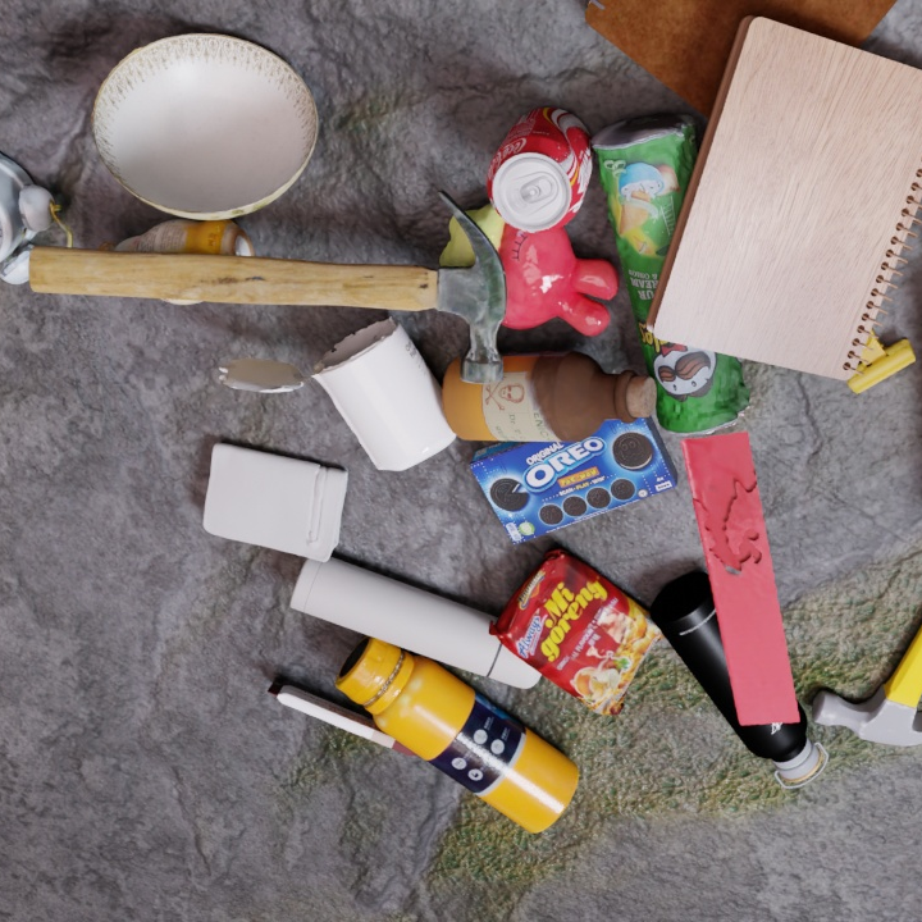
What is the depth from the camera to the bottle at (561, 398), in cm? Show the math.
Edge pixels: (441, 396), (655, 396)
Physical size parallel to the image plane: about 15.8 cm
Size in pixels = 655 - 441 = 214 px
Focal length: about 1180 px
Depth = focal length * physical size / size in pixels = 1180 * 15.8 / 214 = 87.1 cm
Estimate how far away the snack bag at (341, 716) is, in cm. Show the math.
Edge pixels: (269, 690), (410, 751)
Physical size parallel to the image plane: about 14.3 cm
Size in pixels = sqrt((410 - 269)^2 + (751 - 690)^2) = 154 px
Depth = focal length * physical size / size in pixels = 1180 * 14.3 / 154 = 109.6 cm
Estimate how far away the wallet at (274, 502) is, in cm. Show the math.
Edge pixels: (207, 486), (342, 515)
Physical size parallel to the image plane: about 11.6 cm
Size in pixels = sqrt((342 - 207)^2 + (515 - 486)^2) = 138 px
Depth = focal length * physical size / size in pixels = 1180 * 11.6 / 138 = 99.2 cm
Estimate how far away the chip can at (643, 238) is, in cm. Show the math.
Edge pixels: (639, 116), (712, 430)
Physical size parallel to the image plane: about 22.9 cm
Size in pixels = sqrt((712 - 639)^2 + (430 - 116)^2) = 322 px
Depth = focal length * physical size / size in pixels = 1180 * 22.9 / 322 = 83.9 cm
